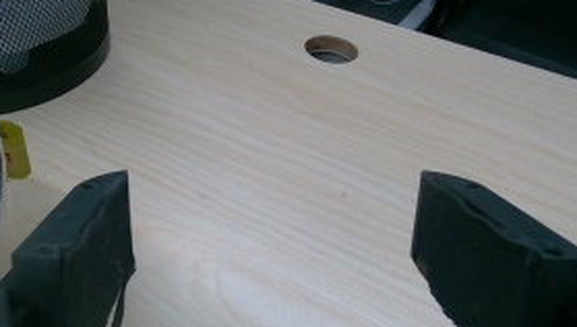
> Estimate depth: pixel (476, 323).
Depth: 8.2 cm.
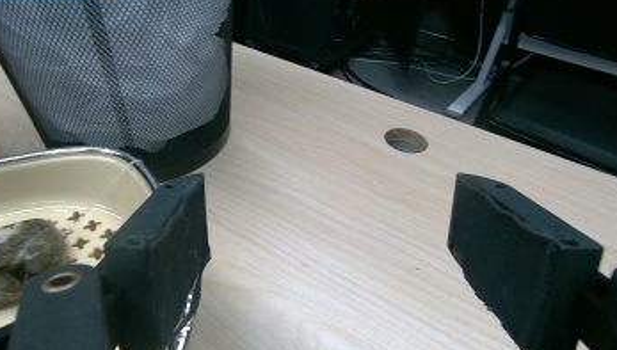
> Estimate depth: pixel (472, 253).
Depth: 9.2 cm.
